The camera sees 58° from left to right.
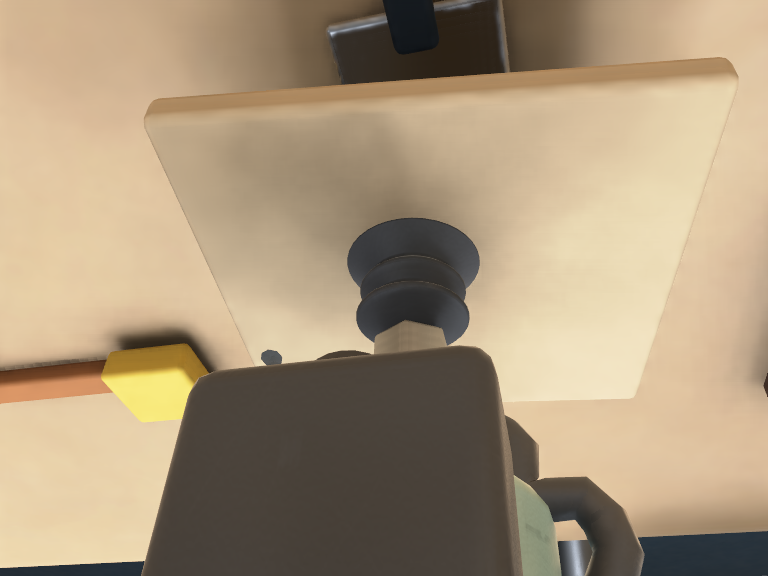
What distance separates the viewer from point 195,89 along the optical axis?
0.540ft

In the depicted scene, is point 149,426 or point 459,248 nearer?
point 459,248

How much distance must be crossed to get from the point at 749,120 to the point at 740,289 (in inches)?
2.50

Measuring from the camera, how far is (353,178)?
0.378ft

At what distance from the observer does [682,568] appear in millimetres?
2514

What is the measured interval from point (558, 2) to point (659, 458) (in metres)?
0.209

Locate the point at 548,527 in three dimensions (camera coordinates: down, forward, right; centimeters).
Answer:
(3.0, 8.8, 2.1)

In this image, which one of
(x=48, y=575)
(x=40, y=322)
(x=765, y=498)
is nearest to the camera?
(x=40, y=322)

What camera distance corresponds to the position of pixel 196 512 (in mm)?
61

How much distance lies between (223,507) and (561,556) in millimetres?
796

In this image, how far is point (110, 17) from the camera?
152 mm

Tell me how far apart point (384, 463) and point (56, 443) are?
0.282 meters

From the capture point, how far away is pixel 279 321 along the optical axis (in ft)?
0.482

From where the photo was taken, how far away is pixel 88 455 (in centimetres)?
30.6

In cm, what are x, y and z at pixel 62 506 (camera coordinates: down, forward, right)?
(10.9, 34.8, -16.1)

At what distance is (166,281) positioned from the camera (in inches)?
8.53

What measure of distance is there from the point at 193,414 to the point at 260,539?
0.016 m

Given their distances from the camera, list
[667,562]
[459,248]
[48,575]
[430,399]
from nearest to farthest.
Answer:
[430,399]
[459,248]
[667,562]
[48,575]

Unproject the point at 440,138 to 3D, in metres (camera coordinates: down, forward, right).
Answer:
(-0.023, 0.108, 0.009)

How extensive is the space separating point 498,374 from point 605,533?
7.2 centimetres

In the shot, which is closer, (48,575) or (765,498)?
(765,498)

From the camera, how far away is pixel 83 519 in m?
0.360

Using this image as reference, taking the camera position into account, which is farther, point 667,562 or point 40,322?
point 667,562
